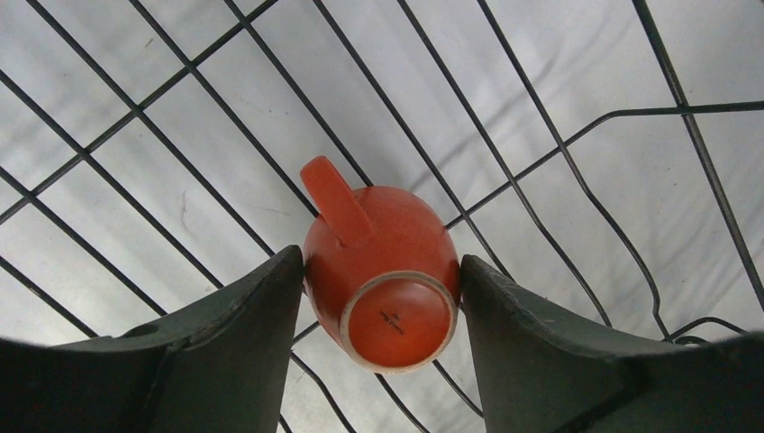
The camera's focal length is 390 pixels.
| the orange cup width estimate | 5 centimeters |
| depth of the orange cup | 12 centimeters |
